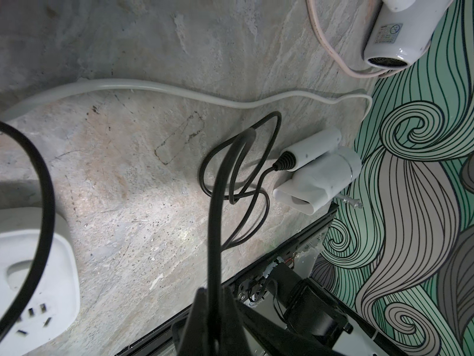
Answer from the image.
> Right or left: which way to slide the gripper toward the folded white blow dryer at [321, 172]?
right
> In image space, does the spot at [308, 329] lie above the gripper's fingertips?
no
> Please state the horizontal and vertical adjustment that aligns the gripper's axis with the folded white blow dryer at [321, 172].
right by 16.5 cm; down by 3.7 cm
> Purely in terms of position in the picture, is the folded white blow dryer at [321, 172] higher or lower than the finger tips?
higher
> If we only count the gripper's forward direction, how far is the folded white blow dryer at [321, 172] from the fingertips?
21.5 cm
